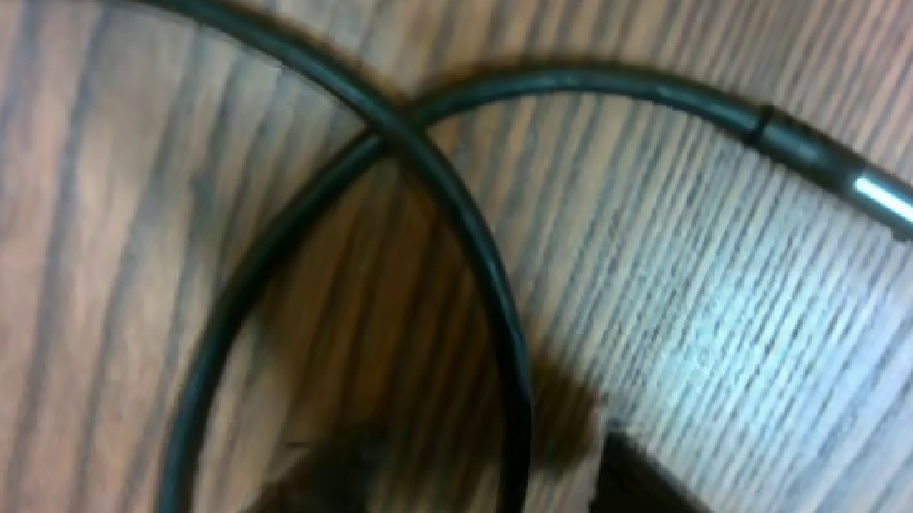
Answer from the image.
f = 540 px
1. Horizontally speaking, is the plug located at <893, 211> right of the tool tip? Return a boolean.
True
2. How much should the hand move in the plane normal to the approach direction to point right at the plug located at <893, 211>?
Right by 6.4 centimetres / up by 4.3 centimetres
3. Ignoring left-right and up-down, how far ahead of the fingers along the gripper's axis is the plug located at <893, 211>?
0.8 centimetres
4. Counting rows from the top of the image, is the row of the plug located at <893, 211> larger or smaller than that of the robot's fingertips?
Smaller
